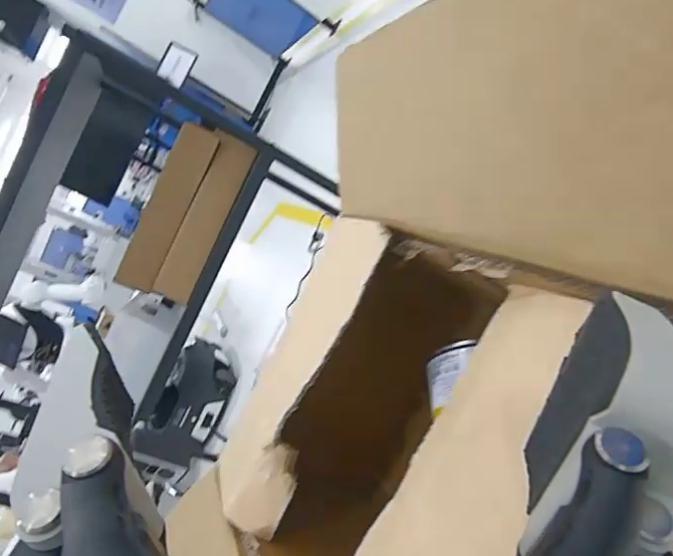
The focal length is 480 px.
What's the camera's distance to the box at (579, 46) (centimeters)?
16.9 cm
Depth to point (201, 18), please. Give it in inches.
128.5 in
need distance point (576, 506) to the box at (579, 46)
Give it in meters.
0.164 m
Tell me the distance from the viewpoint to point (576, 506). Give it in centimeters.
6.9 cm
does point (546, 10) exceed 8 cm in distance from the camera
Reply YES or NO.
YES
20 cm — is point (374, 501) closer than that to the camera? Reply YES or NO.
NO
